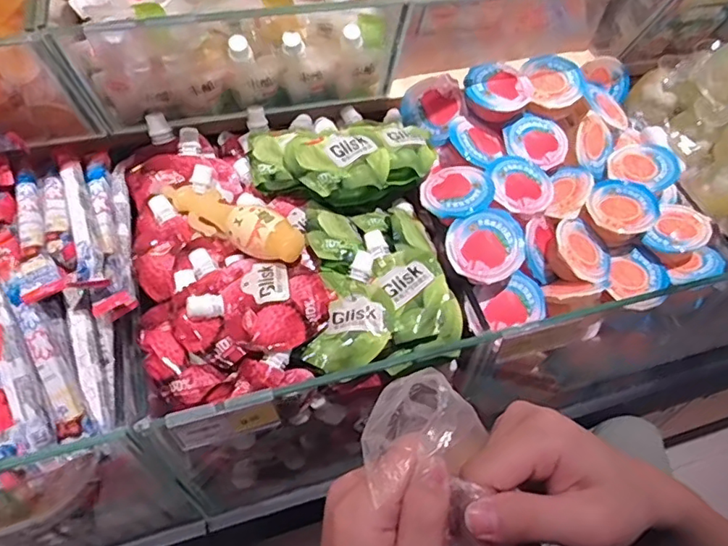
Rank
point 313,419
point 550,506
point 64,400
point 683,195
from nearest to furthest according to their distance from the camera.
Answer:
point 550,506 → point 64,400 → point 313,419 → point 683,195

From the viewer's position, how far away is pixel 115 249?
1.663 feet

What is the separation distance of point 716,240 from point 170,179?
1.956 ft

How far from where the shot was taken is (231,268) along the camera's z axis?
513 mm

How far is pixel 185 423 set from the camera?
0.449m

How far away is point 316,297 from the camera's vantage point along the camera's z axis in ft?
1.607

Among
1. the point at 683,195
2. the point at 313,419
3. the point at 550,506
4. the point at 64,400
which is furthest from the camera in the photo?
the point at 683,195

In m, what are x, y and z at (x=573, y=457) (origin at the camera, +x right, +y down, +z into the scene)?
(0.099, 0.088, 0.254)

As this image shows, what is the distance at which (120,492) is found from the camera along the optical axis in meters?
0.545

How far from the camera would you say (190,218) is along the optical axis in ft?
1.783

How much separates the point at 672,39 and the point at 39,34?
739mm

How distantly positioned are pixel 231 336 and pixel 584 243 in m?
0.361

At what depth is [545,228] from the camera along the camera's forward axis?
1.887 ft

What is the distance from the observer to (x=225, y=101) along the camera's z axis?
60.6 centimetres

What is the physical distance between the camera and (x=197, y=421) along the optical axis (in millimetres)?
451

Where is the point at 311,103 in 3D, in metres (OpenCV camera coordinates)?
(-0.057, -0.186, 0.608)

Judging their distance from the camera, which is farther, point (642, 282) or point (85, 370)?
point (642, 282)

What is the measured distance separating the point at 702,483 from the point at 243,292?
184.8 cm

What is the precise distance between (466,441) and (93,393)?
0.342 meters

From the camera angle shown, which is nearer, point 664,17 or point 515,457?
point 515,457

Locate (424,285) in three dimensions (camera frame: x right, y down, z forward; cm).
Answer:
(5.6, 1.2, 50.4)

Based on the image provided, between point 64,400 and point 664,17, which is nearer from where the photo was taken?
point 64,400

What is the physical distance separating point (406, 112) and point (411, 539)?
49.5cm
